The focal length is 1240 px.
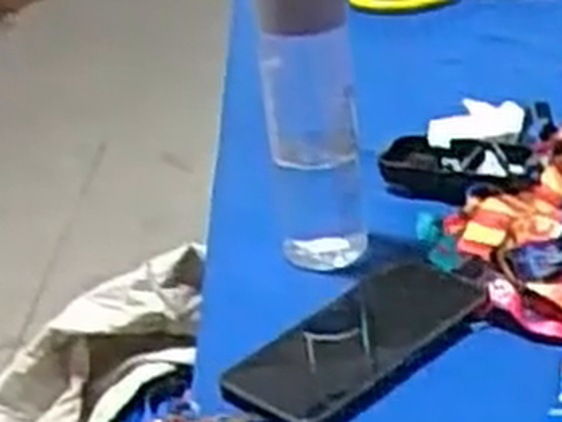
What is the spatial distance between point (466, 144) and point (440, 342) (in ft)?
0.777

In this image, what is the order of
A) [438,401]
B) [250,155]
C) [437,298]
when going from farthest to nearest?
[250,155]
[437,298]
[438,401]

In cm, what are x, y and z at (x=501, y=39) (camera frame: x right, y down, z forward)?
(21.1, -16.5, 118.6)

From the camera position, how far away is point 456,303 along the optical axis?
0.750 meters

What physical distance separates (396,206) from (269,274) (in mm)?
113

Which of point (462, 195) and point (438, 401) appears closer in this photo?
point (438, 401)

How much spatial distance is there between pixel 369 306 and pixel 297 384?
0.312 feet

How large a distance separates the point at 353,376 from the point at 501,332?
0.095 m

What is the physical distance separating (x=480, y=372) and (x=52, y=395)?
30.77 inches

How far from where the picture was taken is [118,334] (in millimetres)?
1375

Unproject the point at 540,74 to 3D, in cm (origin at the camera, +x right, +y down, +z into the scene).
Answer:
(23.9, -12.6, 113.7)

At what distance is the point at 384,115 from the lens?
1201 millimetres

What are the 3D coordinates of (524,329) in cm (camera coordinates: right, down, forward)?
(14.4, 7.0, 72.6)

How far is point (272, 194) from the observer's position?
0.841 m

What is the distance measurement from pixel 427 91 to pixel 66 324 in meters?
0.478

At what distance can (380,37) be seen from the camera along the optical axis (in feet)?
3.959

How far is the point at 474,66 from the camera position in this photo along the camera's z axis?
1.181m

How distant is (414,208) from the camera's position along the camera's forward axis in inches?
34.04

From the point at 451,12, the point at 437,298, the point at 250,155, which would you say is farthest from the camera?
the point at 451,12

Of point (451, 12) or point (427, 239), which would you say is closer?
point (427, 239)

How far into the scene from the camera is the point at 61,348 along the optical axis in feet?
4.532

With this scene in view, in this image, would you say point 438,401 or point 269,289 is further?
point 269,289

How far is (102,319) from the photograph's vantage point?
137.3 cm
